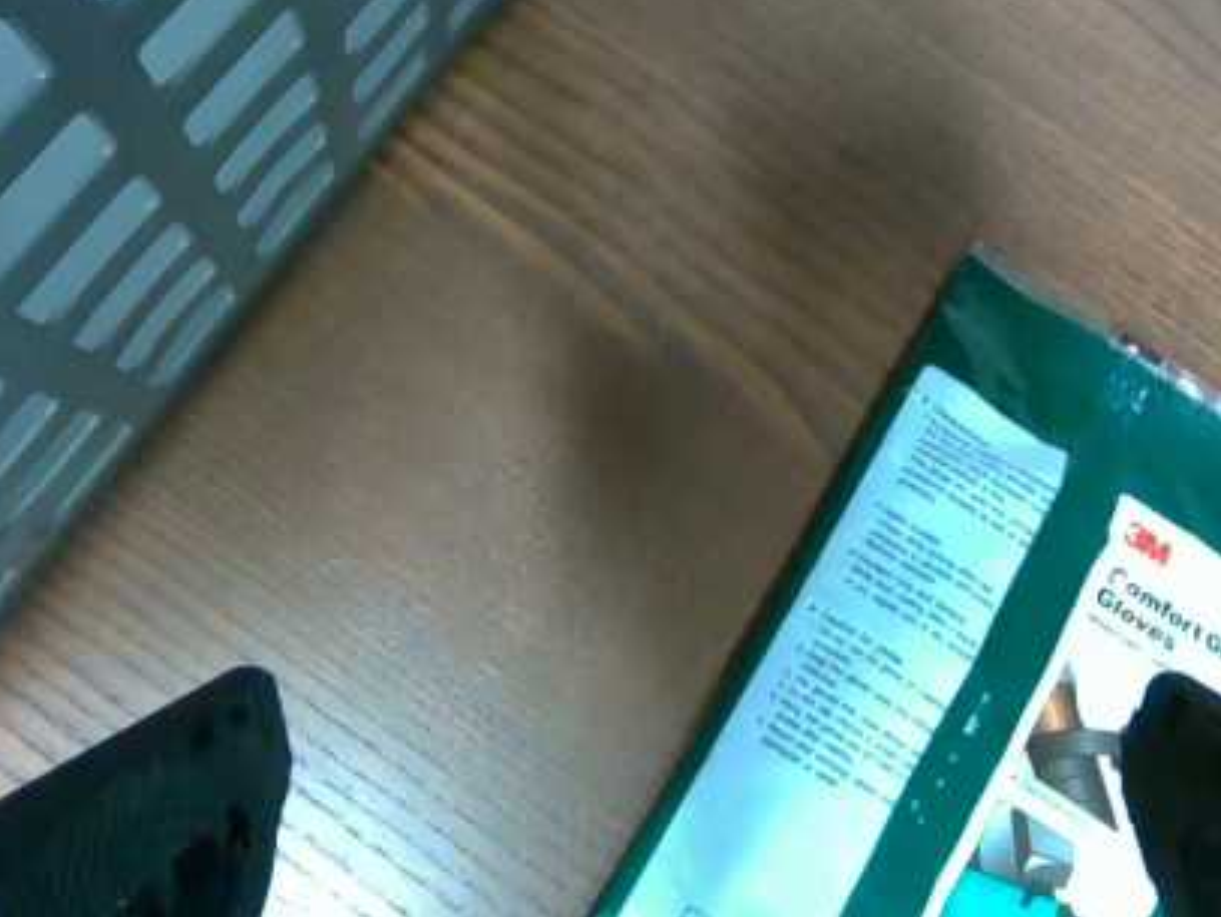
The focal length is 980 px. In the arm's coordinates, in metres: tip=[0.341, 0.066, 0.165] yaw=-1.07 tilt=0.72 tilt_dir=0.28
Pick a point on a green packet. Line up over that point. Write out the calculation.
Green packet: pixel (1066, 533)
Where the gripper would land: (568, 662)
Offset right in the picture ≈ 0.139 m
Offset up in the picture ≈ 0.038 m
Picture right, in the arm's axes = (cos(yaw), sin(yaw)) = (cos(-1.07), sin(-1.07)) = (0.480, -0.877)
Picture up, in the arm's axes = (-sin(yaw), cos(yaw)) = (0.877, 0.480)
Move = offset right × picture right + offset up × picture up = 0.139 × (0.480, -0.877) + 0.038 × (0.877, 0.480) = (0.100, -0.104) m
Target = tip + move = (0.341, 0.066) + (0.100, -0.104) = (0.441, -0.038) m
Distance to move = √(0.100² + (-0.104)²) = 0.144 m
Lined up before the move (within 0.02 m)? 0.144 ≥ 0.02, so no
